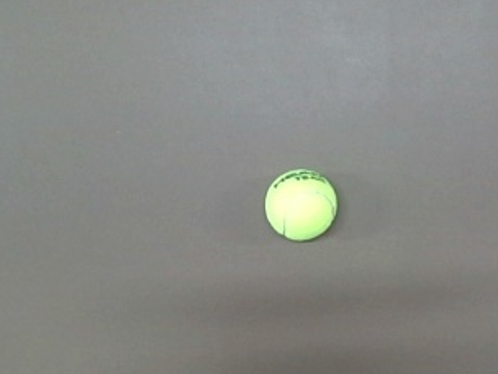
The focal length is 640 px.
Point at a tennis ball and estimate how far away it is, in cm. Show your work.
Location: (300, 199)
Opposite edges: (301, 169), (301, 240)
Span in the image = 240 - 169 = 71 px
Actual span ~ 6.5 cm
Distance = focal length * actual span / span in the image = 640 * 6.5 / 71 = 58.6 cm
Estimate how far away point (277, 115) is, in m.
0.618
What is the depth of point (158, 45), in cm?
61.3
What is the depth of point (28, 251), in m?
0.641
